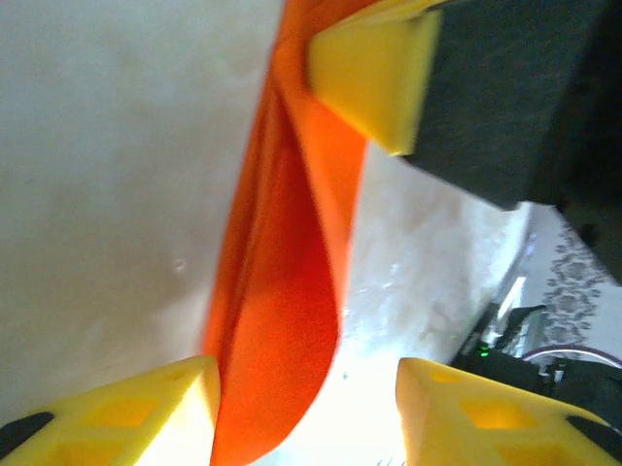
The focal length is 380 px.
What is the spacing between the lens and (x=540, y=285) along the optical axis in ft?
2.040

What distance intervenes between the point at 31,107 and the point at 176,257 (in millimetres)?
42

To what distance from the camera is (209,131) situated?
9.1 centimetres

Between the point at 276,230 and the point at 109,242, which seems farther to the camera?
the point at 276,230

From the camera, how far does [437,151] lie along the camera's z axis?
96 millimetres

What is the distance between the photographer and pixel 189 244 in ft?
0.310

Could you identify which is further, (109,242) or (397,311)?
(397,311)

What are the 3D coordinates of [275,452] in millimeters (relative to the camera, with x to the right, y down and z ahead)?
(-11, 85, 149)

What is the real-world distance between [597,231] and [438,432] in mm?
69

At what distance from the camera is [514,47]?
3.15 inches

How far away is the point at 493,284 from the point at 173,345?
16.55 inches

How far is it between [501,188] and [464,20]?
42mm

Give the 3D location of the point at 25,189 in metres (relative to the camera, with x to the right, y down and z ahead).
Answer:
(-0.048, -0.008, 0.065)

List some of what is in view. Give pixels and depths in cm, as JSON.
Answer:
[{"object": "curved paper", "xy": [293, 320], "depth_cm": 12.5}]

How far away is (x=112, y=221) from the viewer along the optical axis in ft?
0.256

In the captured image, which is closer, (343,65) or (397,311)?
(343,65)

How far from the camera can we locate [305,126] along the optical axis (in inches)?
4.48

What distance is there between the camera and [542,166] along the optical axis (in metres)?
0.101
